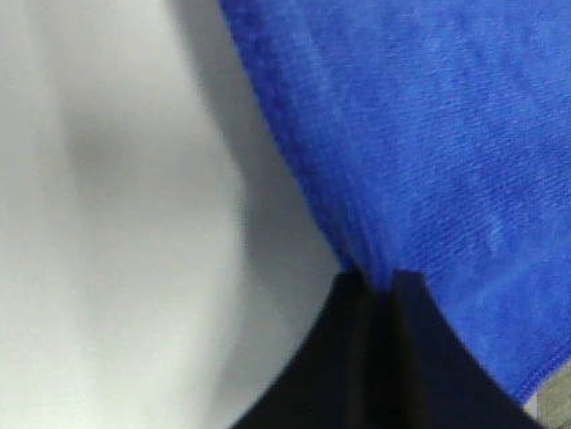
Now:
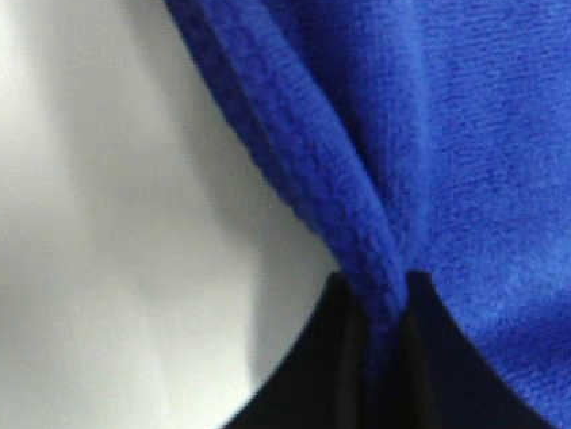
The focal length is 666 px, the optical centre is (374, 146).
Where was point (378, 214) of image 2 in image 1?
moved
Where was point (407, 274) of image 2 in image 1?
on the gripper
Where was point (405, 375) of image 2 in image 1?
on the gripper
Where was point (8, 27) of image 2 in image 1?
out of view
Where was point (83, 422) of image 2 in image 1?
out of view
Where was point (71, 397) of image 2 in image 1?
out of view
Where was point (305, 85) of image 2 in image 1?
moved
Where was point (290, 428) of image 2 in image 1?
on the gripper
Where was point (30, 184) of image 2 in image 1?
out of view
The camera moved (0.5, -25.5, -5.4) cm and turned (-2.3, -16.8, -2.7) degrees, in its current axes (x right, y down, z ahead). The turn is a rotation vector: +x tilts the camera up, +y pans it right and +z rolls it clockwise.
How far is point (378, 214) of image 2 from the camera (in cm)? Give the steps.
Same point in image 1: it moved, so can't triangulate
Depth ≈ 11.0 cm
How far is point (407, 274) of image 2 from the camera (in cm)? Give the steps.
Same point in image 1: it moves with the camera, so can't triangulate
Depth ≈ 11.6 cm
